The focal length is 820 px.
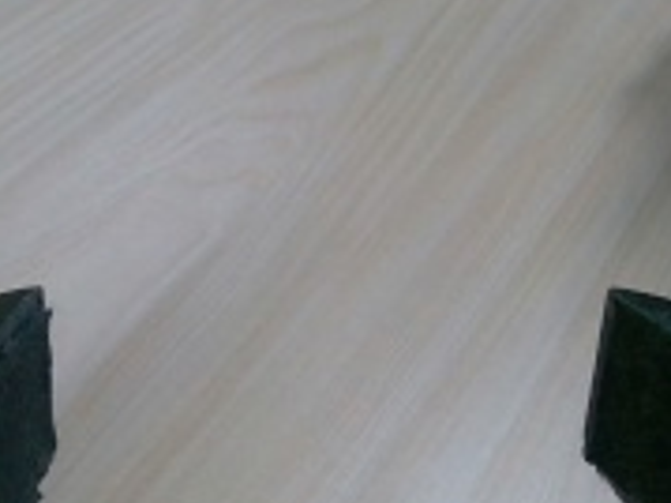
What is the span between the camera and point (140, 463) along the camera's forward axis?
9.35 inches

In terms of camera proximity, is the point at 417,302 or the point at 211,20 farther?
the point at 211,20

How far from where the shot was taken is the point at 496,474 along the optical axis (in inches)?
10.99

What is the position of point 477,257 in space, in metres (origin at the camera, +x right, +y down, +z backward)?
(0.054, 0.003, -0.321)

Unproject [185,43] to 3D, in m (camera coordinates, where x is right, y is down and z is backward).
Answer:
(-0.060, -0.082, -0.321)

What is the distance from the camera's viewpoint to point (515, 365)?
303 mm

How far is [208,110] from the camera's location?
309mm

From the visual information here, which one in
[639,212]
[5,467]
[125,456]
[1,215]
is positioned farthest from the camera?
[639,212]

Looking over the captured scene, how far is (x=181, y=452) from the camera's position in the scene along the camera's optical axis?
0.244 m

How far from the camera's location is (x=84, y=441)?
23.5 centimetres

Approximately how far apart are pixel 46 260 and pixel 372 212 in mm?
123

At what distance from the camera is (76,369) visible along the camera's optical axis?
0.244 metres

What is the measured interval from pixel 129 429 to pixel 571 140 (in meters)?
0.234

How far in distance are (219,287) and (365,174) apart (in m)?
0.080

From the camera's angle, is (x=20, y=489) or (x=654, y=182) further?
(x=654, y=182)

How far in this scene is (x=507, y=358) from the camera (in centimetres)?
30.4

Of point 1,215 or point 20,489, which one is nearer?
point 20,489

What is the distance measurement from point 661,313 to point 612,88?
1.082 ft

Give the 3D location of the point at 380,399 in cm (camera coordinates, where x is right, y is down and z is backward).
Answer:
(1.5, 5.0, -27.7)

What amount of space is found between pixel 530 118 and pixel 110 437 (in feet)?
0.758

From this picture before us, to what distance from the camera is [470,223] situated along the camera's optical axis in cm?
32.8

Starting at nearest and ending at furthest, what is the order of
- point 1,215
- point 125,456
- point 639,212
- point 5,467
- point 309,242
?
1. point 5,467
2. point 125,456
3. point 1,215
4. point 309,242
5. point 639,212

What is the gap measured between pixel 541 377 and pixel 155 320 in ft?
0.467
